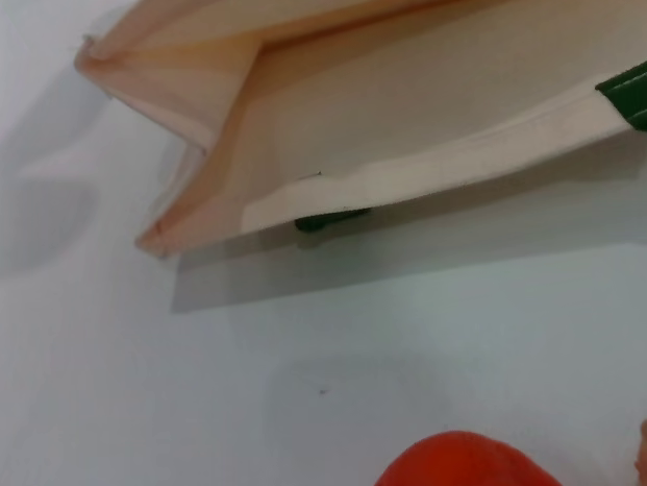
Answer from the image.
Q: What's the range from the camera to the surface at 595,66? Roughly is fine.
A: about 30 centimeters
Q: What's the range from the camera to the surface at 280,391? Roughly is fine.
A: about 27 centimeters
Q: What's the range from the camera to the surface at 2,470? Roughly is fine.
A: about 27 centimeters
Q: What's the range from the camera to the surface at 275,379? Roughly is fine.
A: about 27 centimeters
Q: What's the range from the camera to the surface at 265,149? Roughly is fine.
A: about 33 centimeters
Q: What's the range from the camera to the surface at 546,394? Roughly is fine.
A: about 25 centimeters
